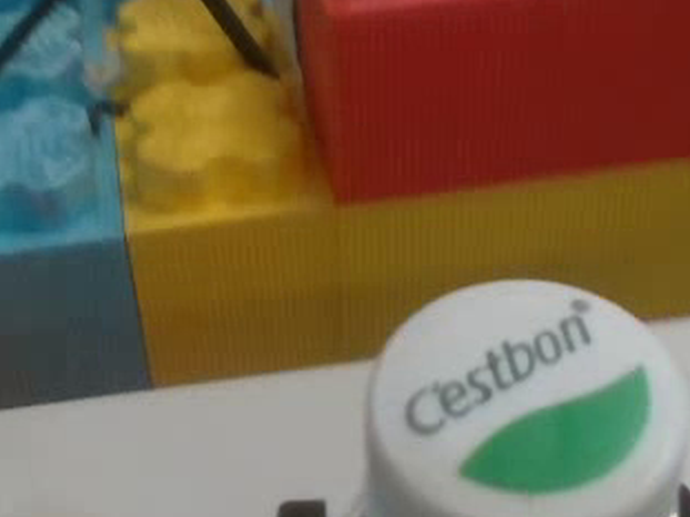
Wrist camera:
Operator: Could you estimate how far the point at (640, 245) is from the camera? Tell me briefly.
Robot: Depth: 101.9 cm.
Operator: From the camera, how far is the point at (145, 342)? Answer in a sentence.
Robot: It's about 99.1 cm away.
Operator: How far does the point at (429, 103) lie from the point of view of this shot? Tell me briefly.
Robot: Maybe 90.4 cm.
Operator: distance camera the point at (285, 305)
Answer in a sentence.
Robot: It's roughly 99.3 cm from the lens.
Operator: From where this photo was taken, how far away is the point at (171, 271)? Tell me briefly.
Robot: Maybe 95.5 cm.
